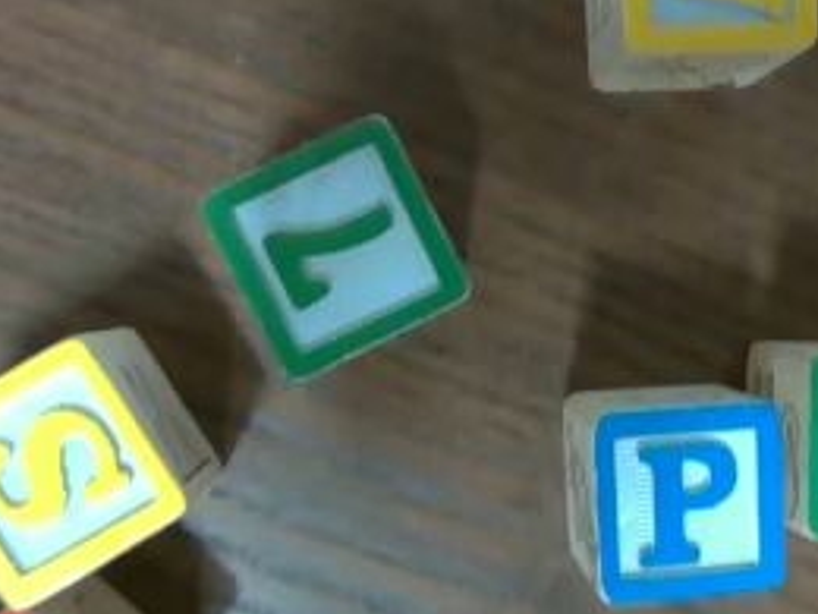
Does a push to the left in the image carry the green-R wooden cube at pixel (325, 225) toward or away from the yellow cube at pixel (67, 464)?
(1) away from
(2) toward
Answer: (2) toward
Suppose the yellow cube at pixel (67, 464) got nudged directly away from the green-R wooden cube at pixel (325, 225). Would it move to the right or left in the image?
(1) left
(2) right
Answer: (1) left
